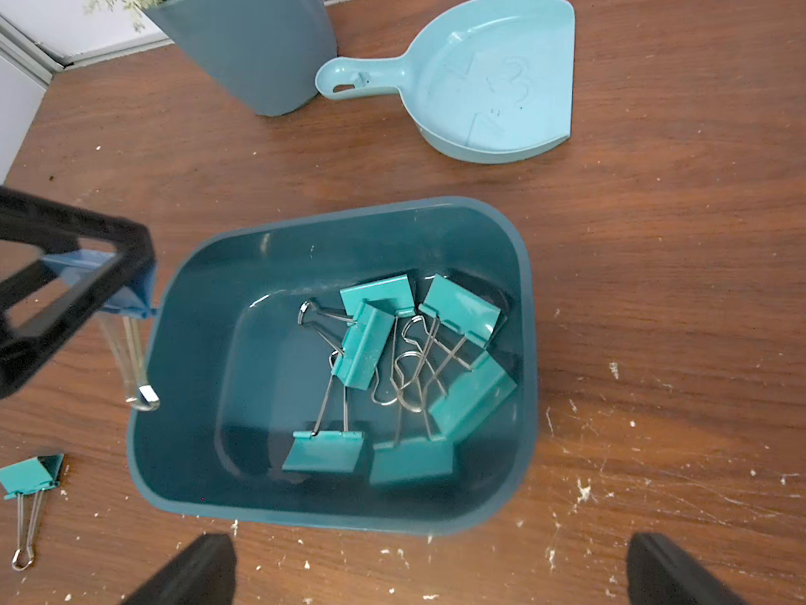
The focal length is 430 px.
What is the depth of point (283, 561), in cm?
27.7
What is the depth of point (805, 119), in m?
0.268
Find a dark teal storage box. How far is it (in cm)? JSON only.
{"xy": [239, 368], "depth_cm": 33.2}
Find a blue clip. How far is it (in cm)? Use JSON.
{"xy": [137, 302], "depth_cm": 19.5}
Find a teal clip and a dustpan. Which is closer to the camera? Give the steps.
Teal clip: pixel (458, 413), depth ≈ 25.8 cm
Dustpan: pixel (479, 78), depth ≈ 35.0 cm
Compare the depths: 25.8 < 35.0
Closer: teal clip
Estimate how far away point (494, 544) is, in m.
0.244
